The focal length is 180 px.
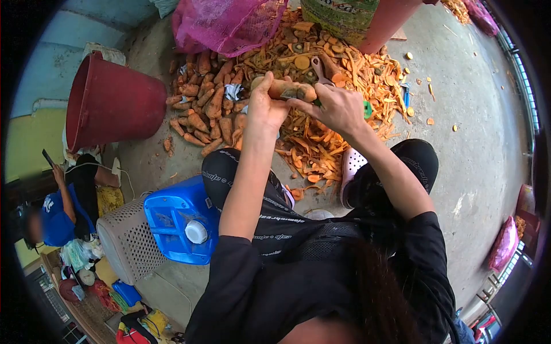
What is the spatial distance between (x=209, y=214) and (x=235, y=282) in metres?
0.30

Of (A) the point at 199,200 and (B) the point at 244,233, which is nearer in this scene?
(B) the point at 244,233

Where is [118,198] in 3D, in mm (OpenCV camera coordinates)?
(-1179, 190, 905)

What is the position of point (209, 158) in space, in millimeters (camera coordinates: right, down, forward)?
(-139, -29, 350)

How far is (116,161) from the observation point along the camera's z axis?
883mm

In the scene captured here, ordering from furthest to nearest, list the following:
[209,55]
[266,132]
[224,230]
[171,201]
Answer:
[209,55]
[171,201]
[224,230]
[266,132]

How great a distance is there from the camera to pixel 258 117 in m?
0.26

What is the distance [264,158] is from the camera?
0.28 metres

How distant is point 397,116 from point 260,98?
65.9 cm

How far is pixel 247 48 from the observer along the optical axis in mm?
517

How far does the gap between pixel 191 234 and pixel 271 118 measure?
0.41m

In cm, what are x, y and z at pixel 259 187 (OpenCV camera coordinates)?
(-2.9, 2.4, 29.9)

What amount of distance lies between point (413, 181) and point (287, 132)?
0.52 meters

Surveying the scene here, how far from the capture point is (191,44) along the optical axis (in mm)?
564

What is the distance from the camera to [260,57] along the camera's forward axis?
1.890 ft

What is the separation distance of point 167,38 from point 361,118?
1.25 m

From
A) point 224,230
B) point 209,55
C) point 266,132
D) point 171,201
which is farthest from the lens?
point 209,55

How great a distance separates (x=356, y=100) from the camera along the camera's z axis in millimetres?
246

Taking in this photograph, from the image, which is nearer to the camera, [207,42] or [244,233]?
[244,233]

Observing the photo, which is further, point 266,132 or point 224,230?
point 224,230

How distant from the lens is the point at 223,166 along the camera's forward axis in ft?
1.08

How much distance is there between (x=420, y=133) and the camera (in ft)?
1.94

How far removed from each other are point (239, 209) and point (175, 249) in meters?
0.41
